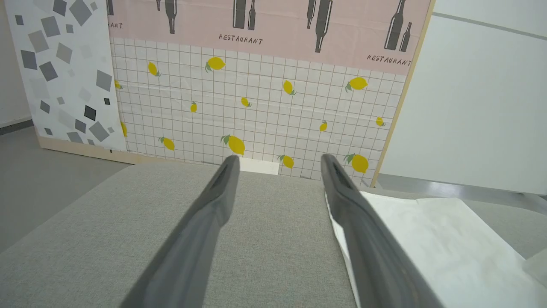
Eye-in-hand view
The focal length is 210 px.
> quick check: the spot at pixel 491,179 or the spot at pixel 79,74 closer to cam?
the spot at pixel 79,74
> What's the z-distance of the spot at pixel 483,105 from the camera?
101.1 cm
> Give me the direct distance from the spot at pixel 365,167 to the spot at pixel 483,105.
68.6 cm
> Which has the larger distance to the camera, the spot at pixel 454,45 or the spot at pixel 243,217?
the spot at pixel 454,45
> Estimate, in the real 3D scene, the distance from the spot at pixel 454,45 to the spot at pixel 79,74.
174.1 cm
